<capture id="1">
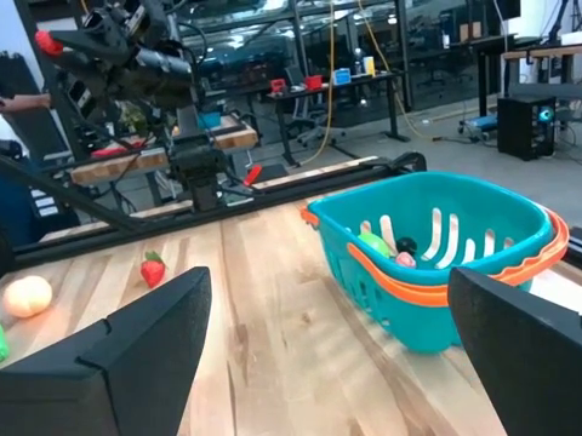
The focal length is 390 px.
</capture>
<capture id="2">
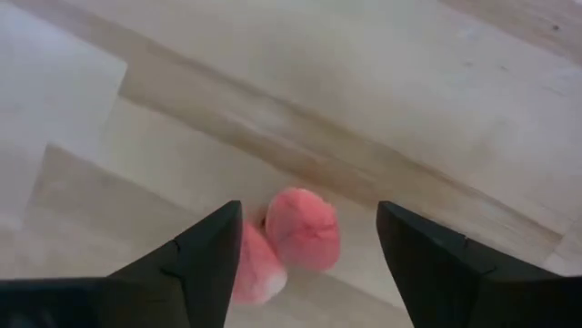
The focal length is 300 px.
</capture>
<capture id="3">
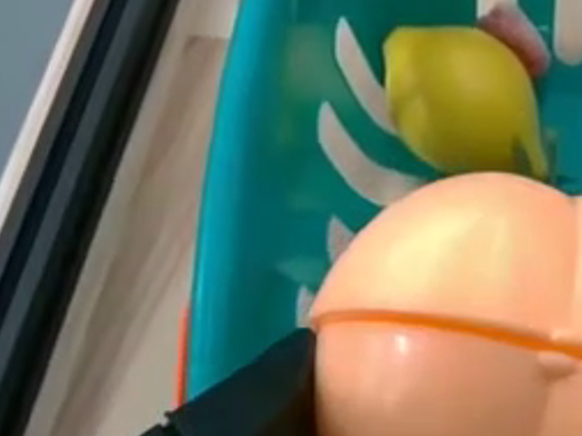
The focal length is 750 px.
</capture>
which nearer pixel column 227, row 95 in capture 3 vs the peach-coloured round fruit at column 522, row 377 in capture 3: peach-coloured round fruit at column 522, row 377 in capture 3
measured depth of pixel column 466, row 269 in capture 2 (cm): 6.6
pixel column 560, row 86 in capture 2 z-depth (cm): 10.6
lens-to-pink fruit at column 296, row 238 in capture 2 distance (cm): 10.9
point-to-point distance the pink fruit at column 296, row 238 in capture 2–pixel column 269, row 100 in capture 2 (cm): 5.2
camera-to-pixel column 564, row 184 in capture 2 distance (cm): 11.2
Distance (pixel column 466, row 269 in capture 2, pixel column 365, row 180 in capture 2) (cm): 5.3
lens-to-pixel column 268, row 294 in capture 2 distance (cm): 11.2
